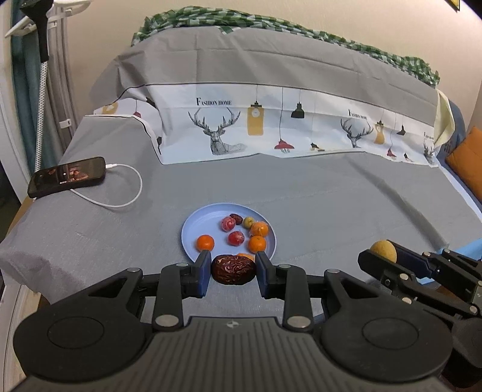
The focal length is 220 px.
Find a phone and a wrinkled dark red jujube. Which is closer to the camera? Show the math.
Phone: at (68, 175), depth ≈ 32.0 cm
Wrinkled dark red jujube: at (233, 269), depth ≈ 13.3 cm
Compare the depths: 13.3 < 32.0
Closer: wrinkled dark red jujube
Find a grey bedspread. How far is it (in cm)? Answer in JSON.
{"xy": [316, 193], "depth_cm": 63.2}
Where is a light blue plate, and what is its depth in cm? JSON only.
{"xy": [196, 226], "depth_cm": 48.7}
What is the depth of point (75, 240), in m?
0.26
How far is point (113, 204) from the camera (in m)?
0.34
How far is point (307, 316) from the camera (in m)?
0.06
